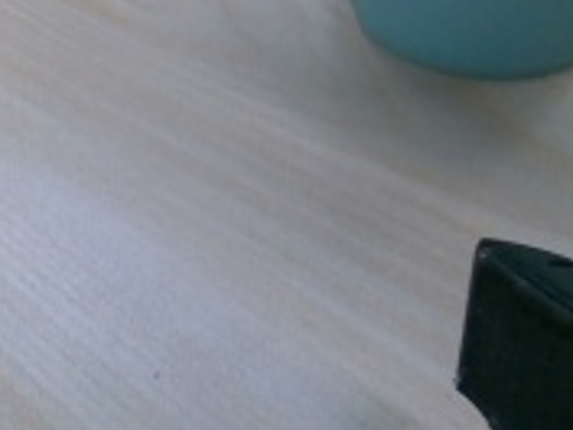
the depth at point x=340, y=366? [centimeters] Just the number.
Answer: 14.2
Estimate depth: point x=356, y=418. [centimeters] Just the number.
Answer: 13.7
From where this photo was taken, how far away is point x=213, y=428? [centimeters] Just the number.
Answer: 13.3
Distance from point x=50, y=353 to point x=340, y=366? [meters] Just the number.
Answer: 0.058
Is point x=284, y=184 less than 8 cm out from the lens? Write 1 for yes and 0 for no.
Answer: 0
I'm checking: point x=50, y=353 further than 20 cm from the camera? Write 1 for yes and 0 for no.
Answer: 0
